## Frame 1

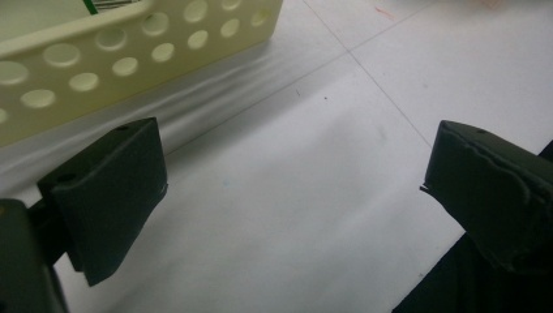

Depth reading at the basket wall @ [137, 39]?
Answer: Its depth is about 4 in.
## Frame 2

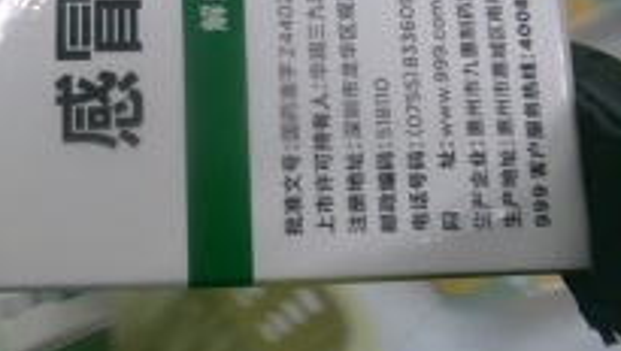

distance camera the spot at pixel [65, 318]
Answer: That's 6 in.
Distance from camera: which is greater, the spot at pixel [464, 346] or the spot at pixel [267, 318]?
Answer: I'd go with the spot at pixel [464, 346].
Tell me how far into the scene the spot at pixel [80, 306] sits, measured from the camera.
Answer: It's roughly 6 in from the lens.
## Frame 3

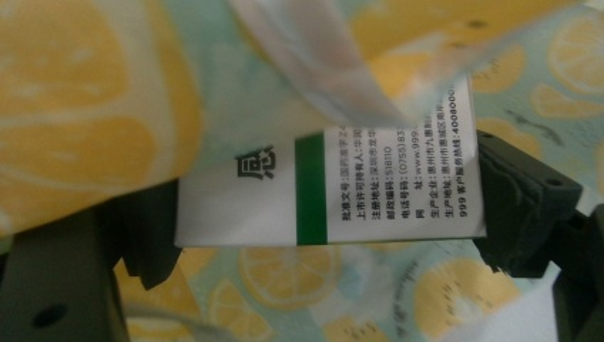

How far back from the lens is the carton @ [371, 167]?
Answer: Estimated at 3 in.
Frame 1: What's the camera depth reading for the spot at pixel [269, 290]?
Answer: Depth: 4 in.
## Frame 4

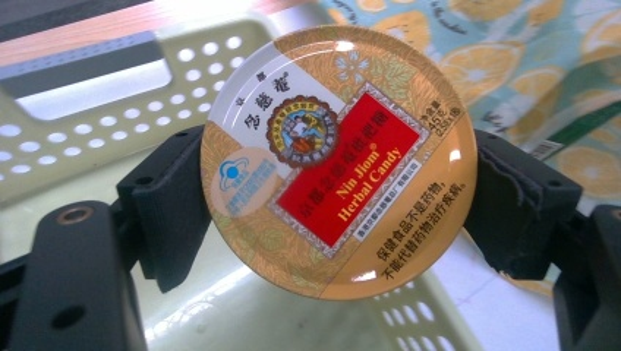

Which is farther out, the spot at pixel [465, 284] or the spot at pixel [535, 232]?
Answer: The spot at pixel [465, 284] is farther.
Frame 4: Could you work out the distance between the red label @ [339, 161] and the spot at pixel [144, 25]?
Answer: 13 in or so.
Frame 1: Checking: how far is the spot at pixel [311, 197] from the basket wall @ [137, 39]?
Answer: Roughly 4 in.
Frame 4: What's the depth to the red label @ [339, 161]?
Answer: It's roughly 3 in from the lens.
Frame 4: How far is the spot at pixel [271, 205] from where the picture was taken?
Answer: The camera is 3 in from the spot at pixel [271, 205].
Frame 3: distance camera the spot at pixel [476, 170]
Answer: I'd estimate 3 in.
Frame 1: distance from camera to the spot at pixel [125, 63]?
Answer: Depth: 4 in.
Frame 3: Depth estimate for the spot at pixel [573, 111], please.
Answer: That's 7 in.
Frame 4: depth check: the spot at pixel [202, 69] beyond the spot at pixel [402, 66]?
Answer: Yes
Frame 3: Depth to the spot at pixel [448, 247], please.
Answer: Approximately 6 in.
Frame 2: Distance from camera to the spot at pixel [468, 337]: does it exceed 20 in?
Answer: No
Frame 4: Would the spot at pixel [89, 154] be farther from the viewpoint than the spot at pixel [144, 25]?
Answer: No
